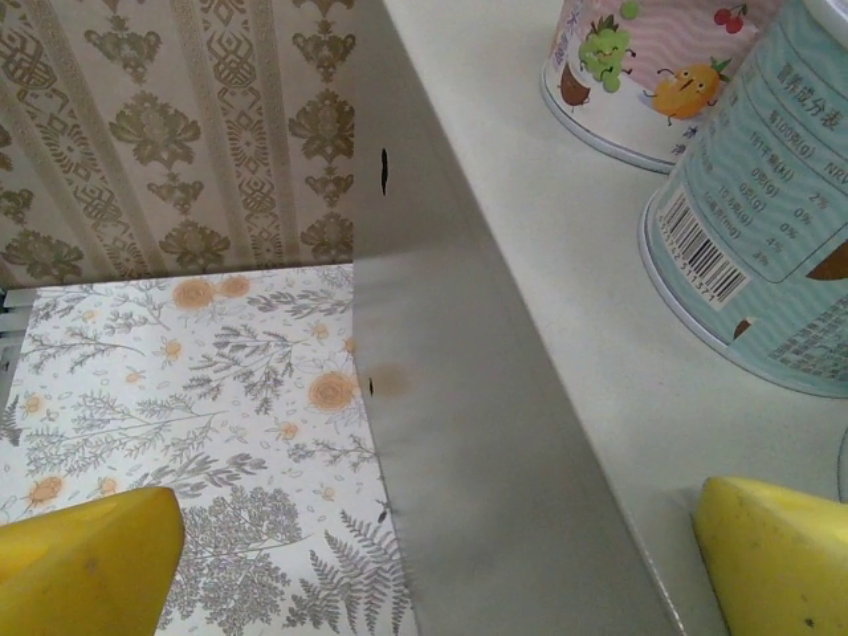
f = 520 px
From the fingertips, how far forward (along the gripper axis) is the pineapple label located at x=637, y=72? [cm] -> 8.4 cm
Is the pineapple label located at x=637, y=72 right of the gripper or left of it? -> right
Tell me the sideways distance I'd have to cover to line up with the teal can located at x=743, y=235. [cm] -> 6.2 cm to the right
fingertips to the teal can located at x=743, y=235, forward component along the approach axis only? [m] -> 0.032 m
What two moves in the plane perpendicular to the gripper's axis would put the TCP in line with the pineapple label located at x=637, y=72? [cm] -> 5.4 cm to the right, 7.1 cm up
